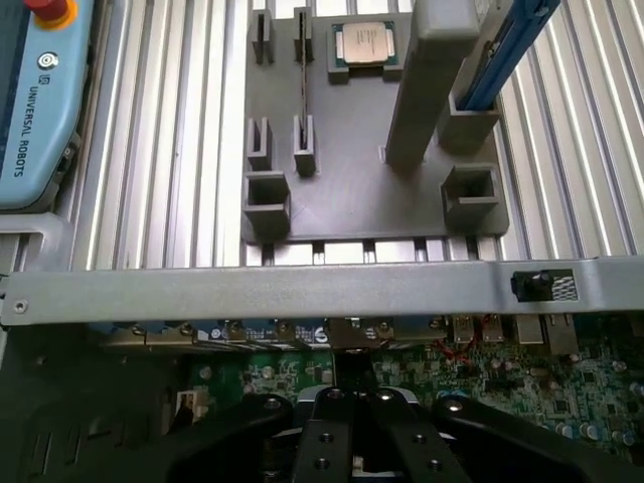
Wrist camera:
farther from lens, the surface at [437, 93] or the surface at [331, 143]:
The surface at [331, 143]
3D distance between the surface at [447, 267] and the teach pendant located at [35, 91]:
349 millimeters
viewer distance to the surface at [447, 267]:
124 millimeters
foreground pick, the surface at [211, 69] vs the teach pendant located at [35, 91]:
The teach pendant located at [35, 91]
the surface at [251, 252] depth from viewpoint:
309 millimeters
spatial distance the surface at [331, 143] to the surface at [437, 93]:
114 millimeters
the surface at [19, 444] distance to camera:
132 millimeters
